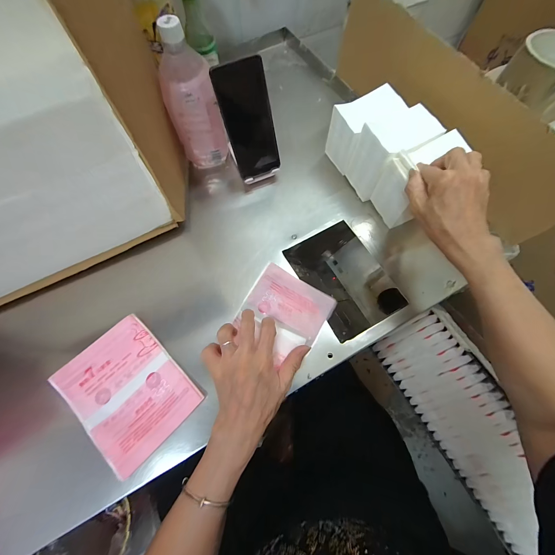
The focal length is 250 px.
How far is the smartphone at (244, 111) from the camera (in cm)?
40.3
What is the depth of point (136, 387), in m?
0.32
